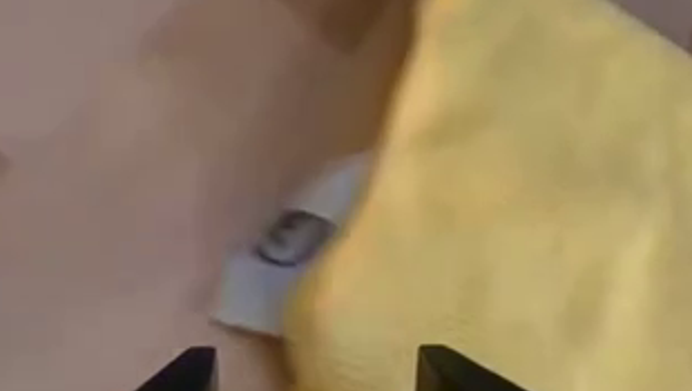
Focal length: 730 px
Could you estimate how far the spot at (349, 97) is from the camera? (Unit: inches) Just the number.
6.5
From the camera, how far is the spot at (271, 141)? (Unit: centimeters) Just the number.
15.1
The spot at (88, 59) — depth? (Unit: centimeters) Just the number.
14.0
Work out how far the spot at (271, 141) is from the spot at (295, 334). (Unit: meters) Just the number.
0.042
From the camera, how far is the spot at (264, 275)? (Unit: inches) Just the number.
5.4
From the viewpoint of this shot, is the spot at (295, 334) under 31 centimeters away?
yes
